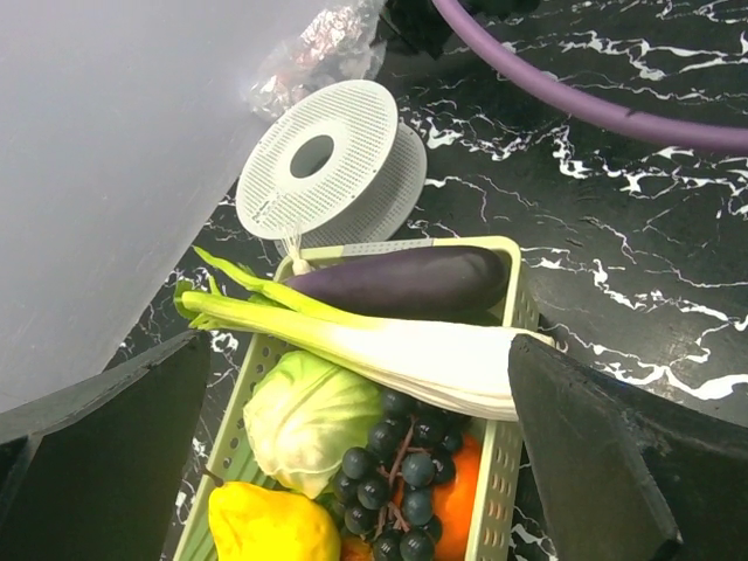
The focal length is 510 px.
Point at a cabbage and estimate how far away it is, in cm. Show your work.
Location: (313, 406)
Edges: (256, 390), (349, 447)
Size in pixels = √((349 − 256)² + (447 − 390)²) = 109 px
True size ≈ 6.8 cm
Distance = focal length × true size / size in pixels = 510 × 6.8 / 109 = 31.8 cm
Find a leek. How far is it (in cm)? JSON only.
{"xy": [437, 361], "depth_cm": 24.8}
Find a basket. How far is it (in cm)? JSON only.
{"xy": [499, 435], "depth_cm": 28.3}
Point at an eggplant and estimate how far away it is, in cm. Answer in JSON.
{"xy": [420, 283], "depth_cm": 32.6}
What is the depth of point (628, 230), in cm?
37.4
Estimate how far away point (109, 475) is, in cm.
9.3
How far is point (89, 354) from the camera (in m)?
0.645
